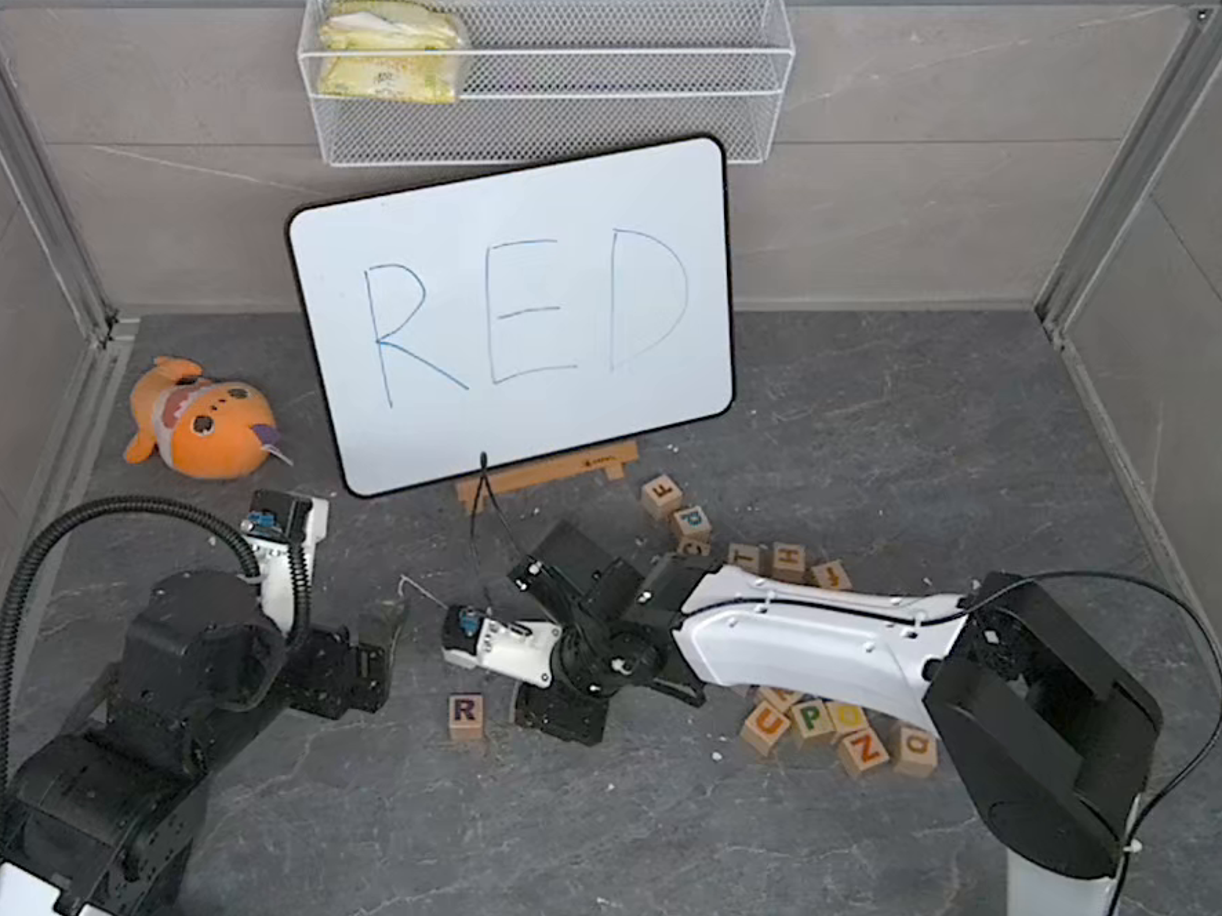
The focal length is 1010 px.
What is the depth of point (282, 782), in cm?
87.6
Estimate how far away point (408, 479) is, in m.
1.009
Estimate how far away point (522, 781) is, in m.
0.874
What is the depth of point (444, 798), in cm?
86.7
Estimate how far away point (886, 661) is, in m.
0.526
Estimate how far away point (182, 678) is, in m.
0.520
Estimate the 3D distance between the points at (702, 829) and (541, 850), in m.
0.137
